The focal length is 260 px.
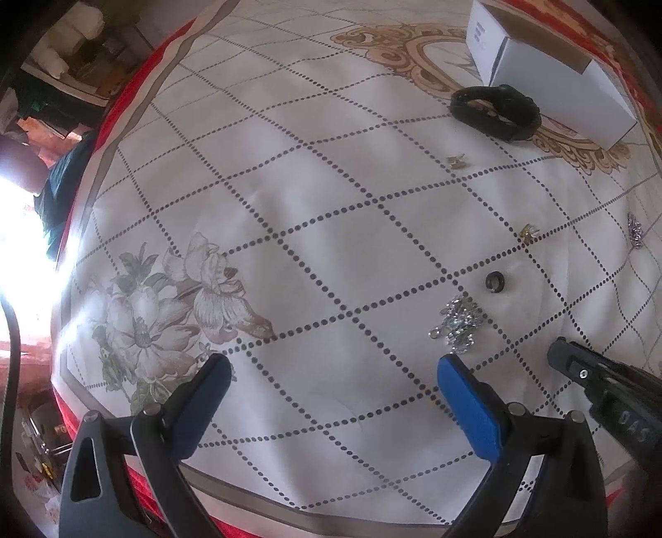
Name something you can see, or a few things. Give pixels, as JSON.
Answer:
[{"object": "white open cardboard box", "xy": [550, 82]}]

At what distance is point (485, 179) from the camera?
14.1 cm

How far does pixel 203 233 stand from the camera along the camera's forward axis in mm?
149

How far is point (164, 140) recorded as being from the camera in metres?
0.163

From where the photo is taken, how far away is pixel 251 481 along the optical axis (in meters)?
0.118

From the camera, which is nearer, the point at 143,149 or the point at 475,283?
the point at 475,283

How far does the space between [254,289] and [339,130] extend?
121 mm

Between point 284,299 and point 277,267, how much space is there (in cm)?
1.9

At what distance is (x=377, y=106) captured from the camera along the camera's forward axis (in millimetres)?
155

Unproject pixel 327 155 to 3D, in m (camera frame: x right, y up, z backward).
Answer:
(-0.004, 0.082, -0.152)

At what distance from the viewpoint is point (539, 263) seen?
13.0cm

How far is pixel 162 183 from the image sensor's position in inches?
6.18

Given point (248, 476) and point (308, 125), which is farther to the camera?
point (308, 125)

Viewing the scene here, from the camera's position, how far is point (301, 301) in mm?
139

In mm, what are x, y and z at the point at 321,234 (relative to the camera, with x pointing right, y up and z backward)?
(-7, 27, -144)

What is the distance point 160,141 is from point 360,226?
19.8 centimetres

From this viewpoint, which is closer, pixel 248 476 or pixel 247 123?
pixel 248 476

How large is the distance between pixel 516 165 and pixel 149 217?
283 millimetres
